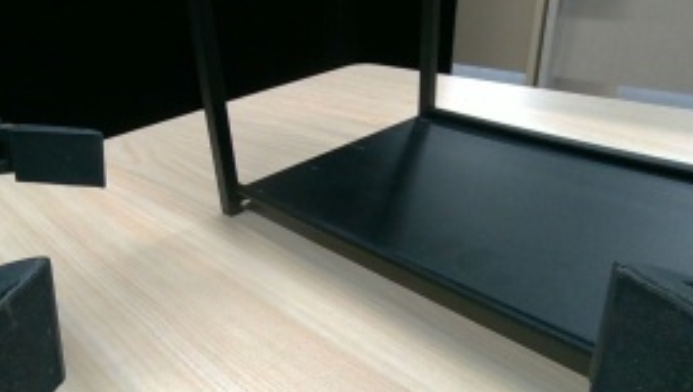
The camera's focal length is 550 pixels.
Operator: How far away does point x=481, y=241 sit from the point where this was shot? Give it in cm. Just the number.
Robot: 32.4
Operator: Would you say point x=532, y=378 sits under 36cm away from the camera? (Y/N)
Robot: Y
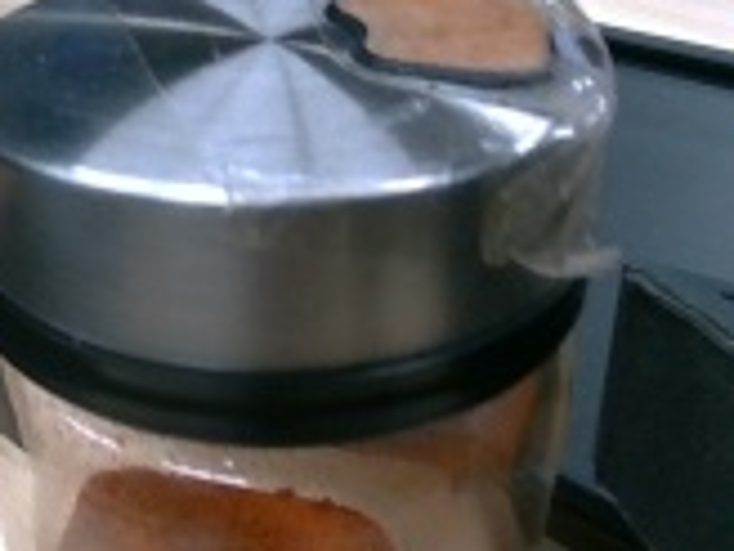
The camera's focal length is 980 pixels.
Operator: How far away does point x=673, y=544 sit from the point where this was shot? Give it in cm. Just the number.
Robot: 9.6
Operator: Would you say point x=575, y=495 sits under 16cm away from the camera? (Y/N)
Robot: N
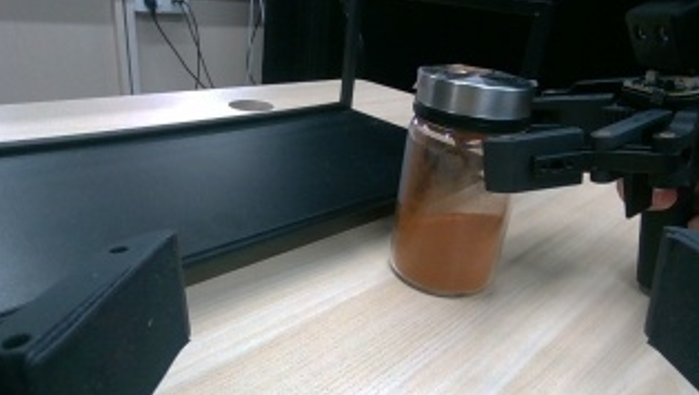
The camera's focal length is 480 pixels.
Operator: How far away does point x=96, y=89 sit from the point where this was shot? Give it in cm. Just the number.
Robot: 158.9
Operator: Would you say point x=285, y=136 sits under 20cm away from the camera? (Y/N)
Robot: N
